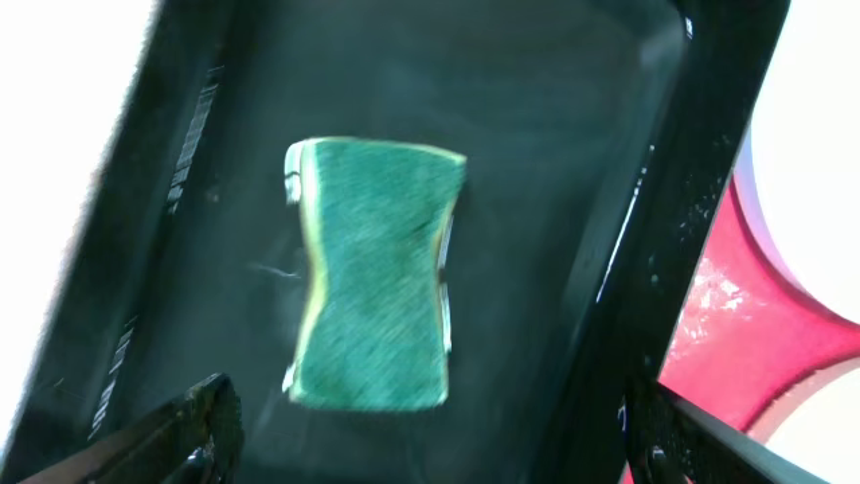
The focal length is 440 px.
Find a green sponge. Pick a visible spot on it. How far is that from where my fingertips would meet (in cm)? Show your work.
Where the fingertips would meet: pixel (426, 397), depth: about 9.5 cm
Green sponge: pixel (380, 186), depth: about 14.1 cm
Ahead = object depth - fingertip depth = 14.1 - 9.5 = 4.6 cm
Right of the fingertips: about -1.5 cm
Down from the fingertips: about -5.2 cm
Distance = sqrt(ahead^2 + right^2 + down^2) = sqrt(4.6^2 + (-1.5)^2 + (-5.2)^2) = 7.1 cm
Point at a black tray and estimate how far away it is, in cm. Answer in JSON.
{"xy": [586, 94], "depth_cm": 18.1}
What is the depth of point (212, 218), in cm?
15.5
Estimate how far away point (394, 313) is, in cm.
14.7
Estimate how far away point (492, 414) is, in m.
0.185
